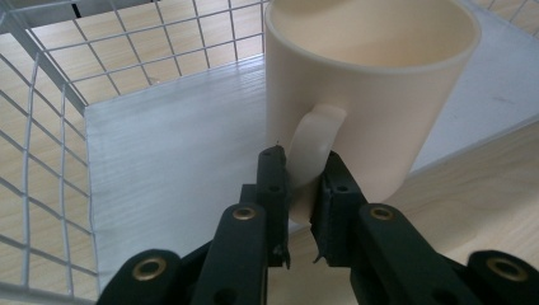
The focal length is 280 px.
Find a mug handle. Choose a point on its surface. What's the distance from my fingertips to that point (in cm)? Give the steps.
Where the fingertips would meet: at (293, 170), depth ≈ 11.4 cm
Mug handle: at (319, 126), depth ≈ 8.5 cm
Forward = object depth - fingertip depth = 8.5 - 11.4 = -2.9 cm
Right of the fingertips ≈ 0.6 cm
Down from the fingertips ≈ -1.5 cm
Total distance = sqrt(forward^2 + right^2 + down^2) = sqrt((-2.9)^2 + 0.6^2 + (-1.5)^2) = 3.3 cm
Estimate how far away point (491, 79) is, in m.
0.23
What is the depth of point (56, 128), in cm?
21.8
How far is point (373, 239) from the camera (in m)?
0.06
